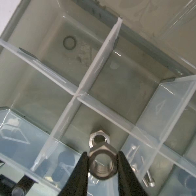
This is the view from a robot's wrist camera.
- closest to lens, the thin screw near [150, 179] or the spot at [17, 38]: The spot at [17, 38].
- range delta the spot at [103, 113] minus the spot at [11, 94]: -0.047 m.
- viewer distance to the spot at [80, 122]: 0.137 m.
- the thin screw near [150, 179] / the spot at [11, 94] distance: 0.194 m.
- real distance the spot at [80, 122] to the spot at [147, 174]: 0.105 m.
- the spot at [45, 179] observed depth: 0.086 m.
